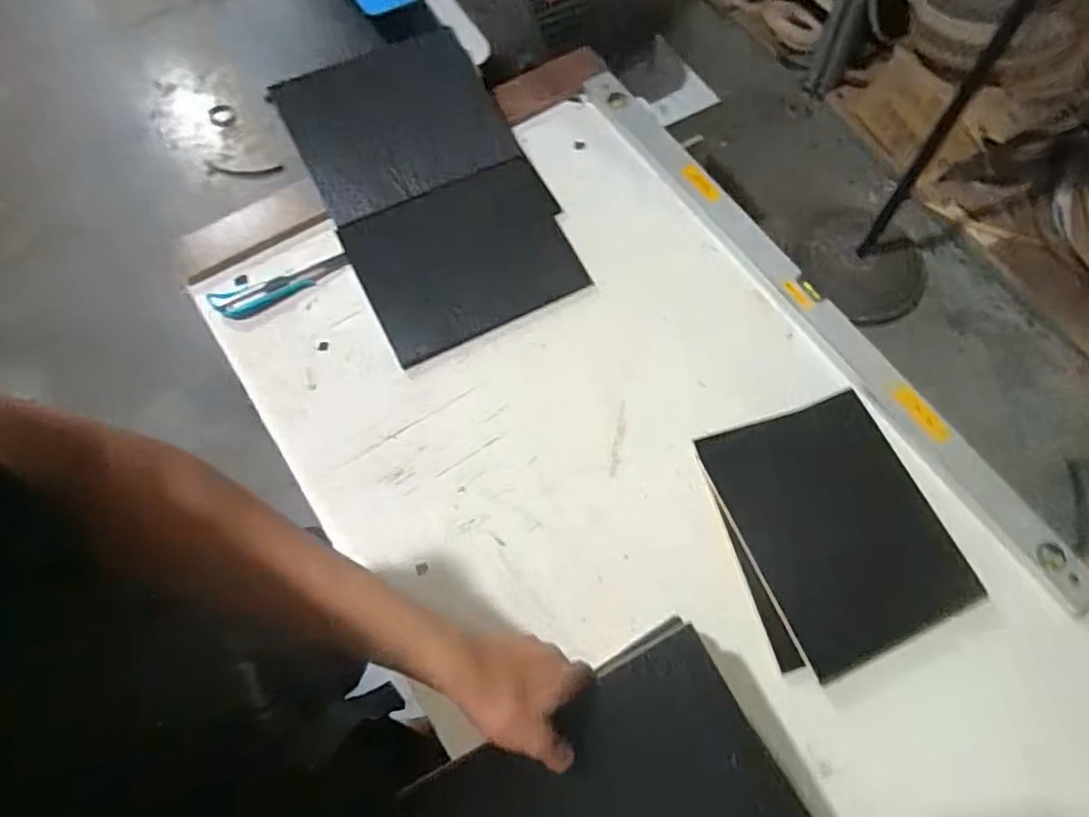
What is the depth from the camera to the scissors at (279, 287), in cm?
85.5
